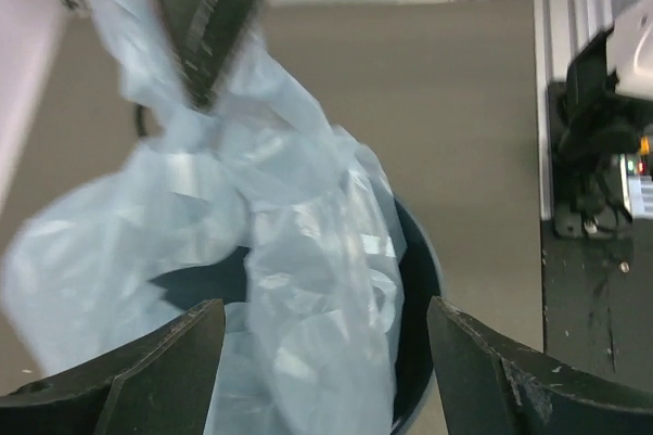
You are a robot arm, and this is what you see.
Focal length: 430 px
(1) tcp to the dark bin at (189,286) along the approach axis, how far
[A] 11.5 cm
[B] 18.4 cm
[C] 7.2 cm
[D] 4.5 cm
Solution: D
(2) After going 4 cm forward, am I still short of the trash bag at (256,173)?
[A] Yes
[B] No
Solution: A
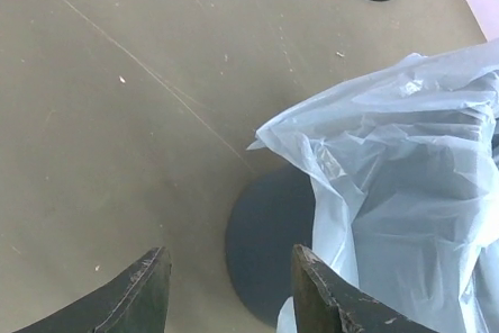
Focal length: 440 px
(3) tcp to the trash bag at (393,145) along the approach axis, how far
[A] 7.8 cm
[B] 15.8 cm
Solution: A
